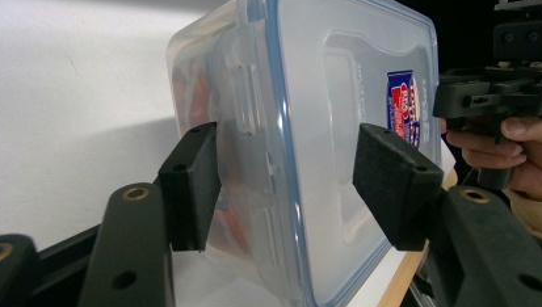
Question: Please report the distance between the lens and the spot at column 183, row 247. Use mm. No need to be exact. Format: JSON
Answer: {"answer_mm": 82}

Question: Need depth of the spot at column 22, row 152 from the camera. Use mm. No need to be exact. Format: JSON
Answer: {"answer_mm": 115}

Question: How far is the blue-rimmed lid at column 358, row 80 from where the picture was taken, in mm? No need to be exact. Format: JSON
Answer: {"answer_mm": 155}

